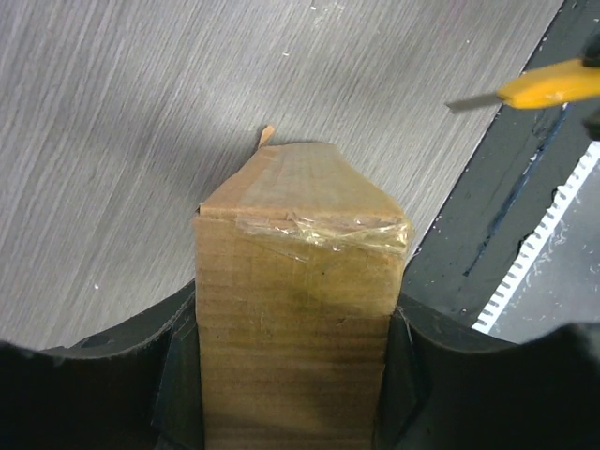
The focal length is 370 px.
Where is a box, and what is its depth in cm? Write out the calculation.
Location: (303, 244)
Opposite edges: (196, 288), (398, 288)
Span in the image = 398 − 196 = 202 px
Real span ≈ 4.9 cm
Distance from the camera = focal length × real span / span in the image = 370 × 4.9 / 202 = 9.0 cm
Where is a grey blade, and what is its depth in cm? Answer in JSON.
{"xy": [461, 108], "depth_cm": 28.6}
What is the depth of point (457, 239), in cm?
32.6
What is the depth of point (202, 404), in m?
0.096
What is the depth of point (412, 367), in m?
0.073
